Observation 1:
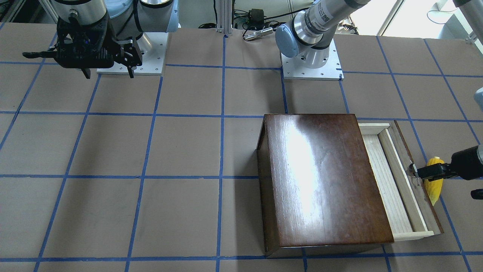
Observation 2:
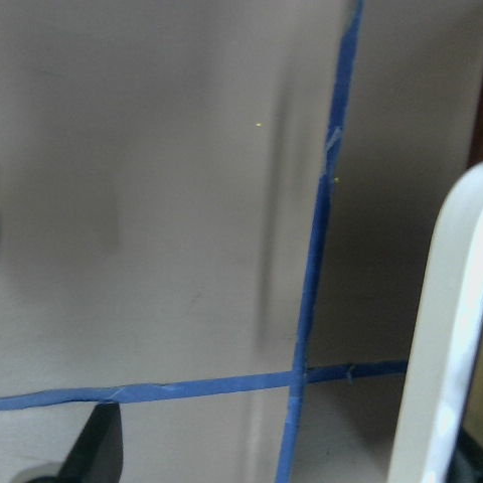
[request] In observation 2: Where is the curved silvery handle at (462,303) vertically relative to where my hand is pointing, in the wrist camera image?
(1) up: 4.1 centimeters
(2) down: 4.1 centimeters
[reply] (1)
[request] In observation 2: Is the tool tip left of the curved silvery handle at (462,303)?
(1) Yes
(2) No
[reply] (1)
